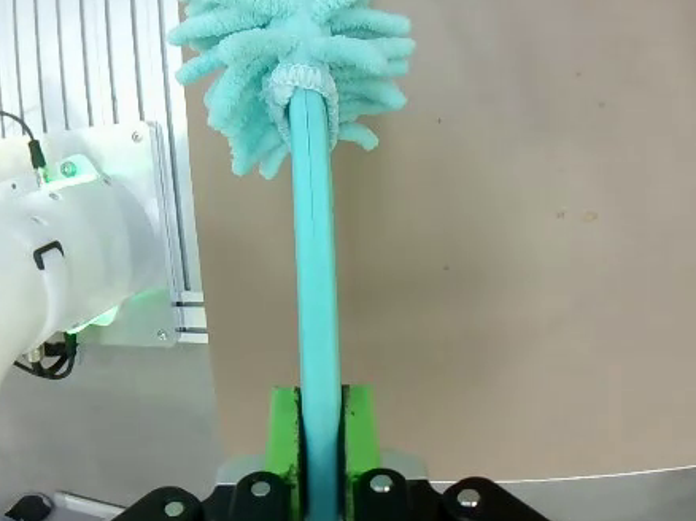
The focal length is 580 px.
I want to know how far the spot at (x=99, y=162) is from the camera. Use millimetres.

491 millimetres

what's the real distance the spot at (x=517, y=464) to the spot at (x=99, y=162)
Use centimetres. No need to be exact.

46 centimetres

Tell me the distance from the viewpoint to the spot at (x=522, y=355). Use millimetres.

435 millimetres

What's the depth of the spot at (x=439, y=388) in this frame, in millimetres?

459 millimetres

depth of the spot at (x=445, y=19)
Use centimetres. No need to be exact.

37 centimetres

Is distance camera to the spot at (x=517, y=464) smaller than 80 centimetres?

Yep

